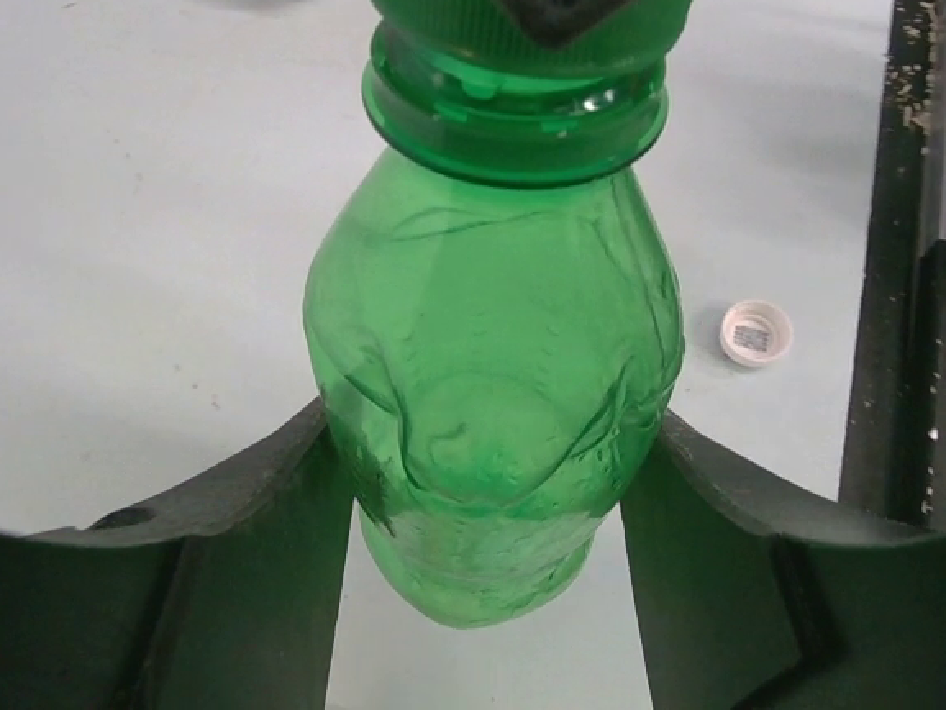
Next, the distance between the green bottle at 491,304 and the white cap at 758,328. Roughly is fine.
~25 cm

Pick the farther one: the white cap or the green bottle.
the white cap

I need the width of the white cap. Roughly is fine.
~3 cm

